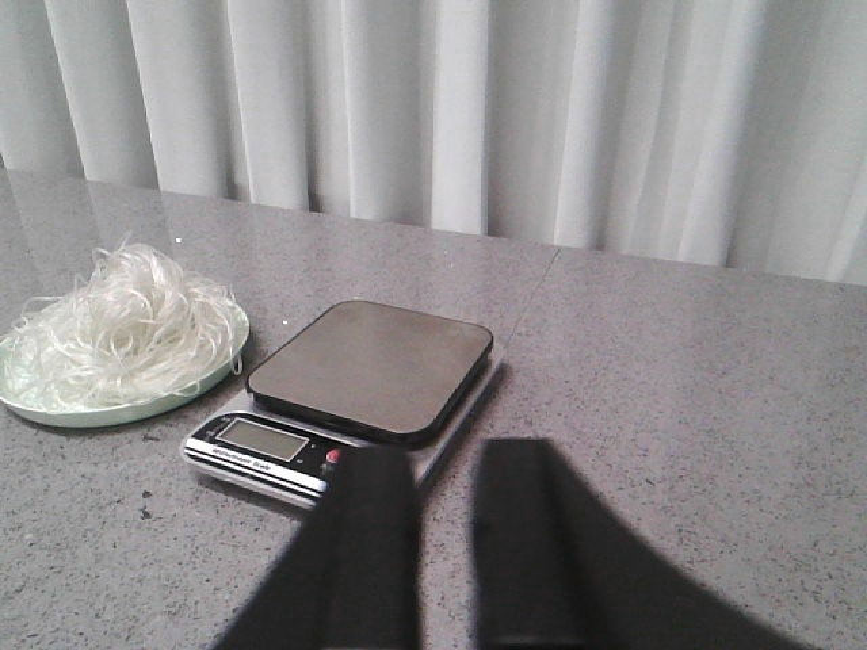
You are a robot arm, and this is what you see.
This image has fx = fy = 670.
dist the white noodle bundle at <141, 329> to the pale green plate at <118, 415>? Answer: 2.3 inches
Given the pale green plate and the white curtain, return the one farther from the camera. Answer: the white curtain
